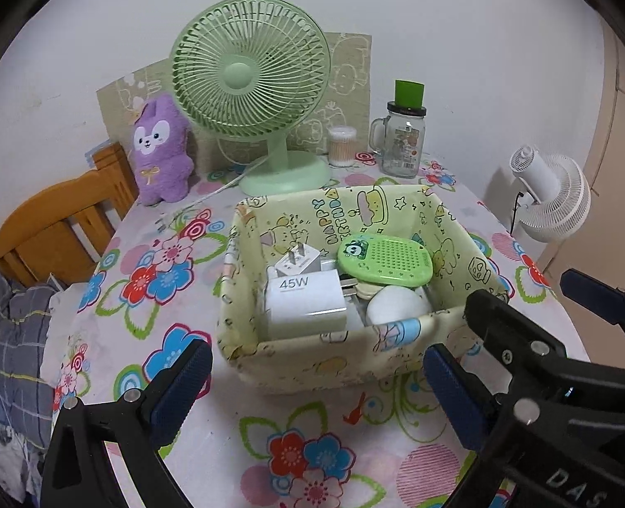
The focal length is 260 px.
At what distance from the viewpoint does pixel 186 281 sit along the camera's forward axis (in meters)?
0.293

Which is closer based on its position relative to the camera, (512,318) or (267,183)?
(512,318)

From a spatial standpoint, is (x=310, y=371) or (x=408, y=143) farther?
(x=408, y=143)

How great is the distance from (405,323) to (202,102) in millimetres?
336

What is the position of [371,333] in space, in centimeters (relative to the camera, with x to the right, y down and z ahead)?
(3.2, 4.2, 12.8)

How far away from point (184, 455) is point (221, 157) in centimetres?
53.8

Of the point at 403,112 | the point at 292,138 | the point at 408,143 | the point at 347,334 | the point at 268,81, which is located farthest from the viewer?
the point at 292,138

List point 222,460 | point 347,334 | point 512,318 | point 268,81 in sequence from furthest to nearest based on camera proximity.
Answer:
point 268,81, point 222,460, point 347,334, point 512,318

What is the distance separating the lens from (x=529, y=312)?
22.6 centimetres

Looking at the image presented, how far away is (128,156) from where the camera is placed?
44.7cm

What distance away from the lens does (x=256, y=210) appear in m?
0.236

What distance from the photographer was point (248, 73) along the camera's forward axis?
0.236 meters

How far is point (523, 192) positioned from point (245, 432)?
798 millimetres

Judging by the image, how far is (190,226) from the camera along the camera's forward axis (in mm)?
377

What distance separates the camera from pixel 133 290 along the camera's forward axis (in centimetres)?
28.6

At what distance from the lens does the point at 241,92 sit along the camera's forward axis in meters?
0.255

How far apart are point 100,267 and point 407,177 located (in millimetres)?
581

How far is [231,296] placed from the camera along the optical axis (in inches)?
6.13

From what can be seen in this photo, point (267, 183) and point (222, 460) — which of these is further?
point (267, 183)

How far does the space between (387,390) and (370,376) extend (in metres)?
0.038

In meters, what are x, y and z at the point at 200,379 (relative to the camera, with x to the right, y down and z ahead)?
(-0.048, 0.052, 0.090)

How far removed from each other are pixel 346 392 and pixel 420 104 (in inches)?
17.64

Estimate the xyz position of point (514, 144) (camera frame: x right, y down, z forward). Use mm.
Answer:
(629, -359, 557)
